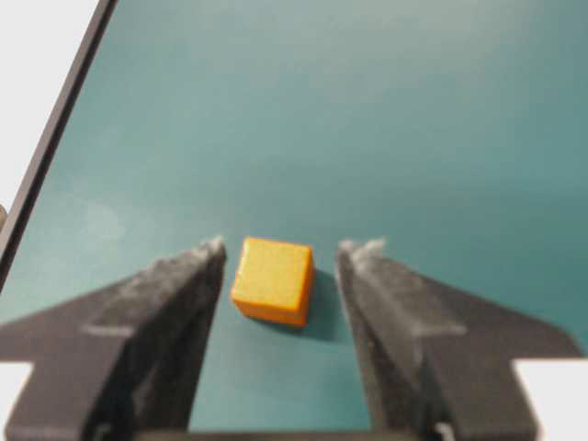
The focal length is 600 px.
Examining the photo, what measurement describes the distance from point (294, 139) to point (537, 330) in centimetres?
19.6

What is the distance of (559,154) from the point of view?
10.05 inches

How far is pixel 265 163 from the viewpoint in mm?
269

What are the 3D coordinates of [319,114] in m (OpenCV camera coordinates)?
(0.013, -0.053, 0.276)

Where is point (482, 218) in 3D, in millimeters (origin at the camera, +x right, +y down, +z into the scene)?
(80, -4, 248)

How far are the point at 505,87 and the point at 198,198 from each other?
0.148 m

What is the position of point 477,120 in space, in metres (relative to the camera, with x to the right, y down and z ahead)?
(0.083, -0.048, 0.267)

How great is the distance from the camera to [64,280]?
255 mm

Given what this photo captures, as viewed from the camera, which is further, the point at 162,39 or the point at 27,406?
the point at 162,39

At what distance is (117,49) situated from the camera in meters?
0.303

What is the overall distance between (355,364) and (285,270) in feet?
0.149

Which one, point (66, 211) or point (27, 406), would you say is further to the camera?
point (66, 211)

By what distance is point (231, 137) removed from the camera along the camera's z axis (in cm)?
27.6

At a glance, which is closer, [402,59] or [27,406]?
[27,406]

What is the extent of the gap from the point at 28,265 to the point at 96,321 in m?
0.189

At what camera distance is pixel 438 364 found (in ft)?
0.259

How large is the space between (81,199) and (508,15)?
0.220 m

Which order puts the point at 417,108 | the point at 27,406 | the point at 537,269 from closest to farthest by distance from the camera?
the point at 27,406 → the point at 537,269 → the point at 417,108

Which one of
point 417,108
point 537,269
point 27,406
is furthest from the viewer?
point 417,108

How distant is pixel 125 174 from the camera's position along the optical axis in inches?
10.76

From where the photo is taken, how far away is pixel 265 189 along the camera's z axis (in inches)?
10.36

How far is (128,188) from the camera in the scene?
0.886 ft

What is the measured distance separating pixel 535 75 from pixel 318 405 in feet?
0.580
